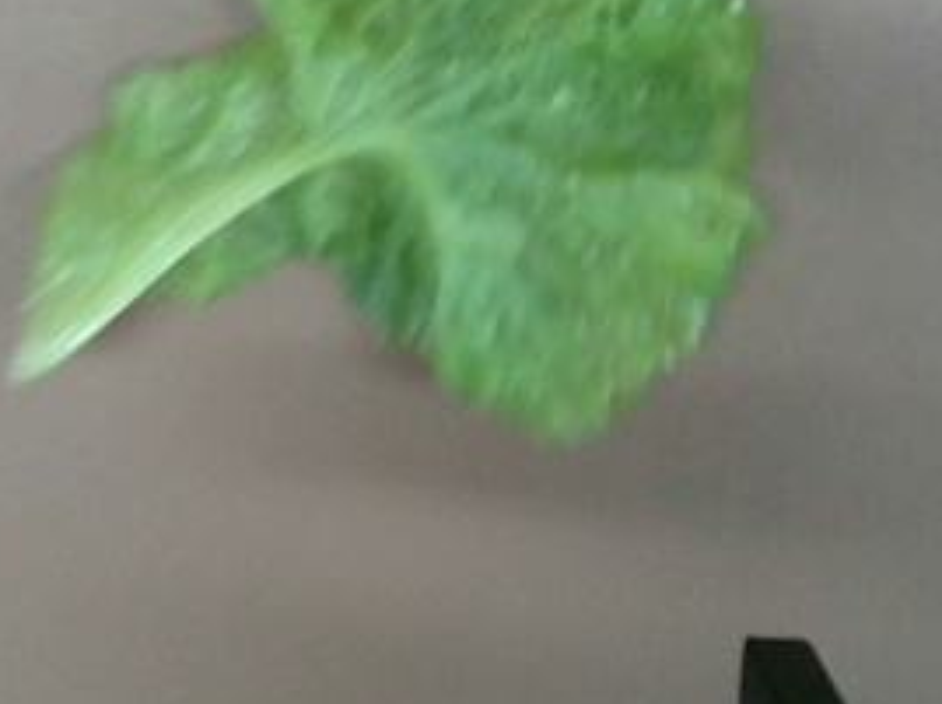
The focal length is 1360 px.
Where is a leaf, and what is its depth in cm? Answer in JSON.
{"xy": [478, 113], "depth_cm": 30.0}
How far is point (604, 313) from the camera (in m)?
0.308
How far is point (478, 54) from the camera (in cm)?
29.9
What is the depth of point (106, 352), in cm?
32.0
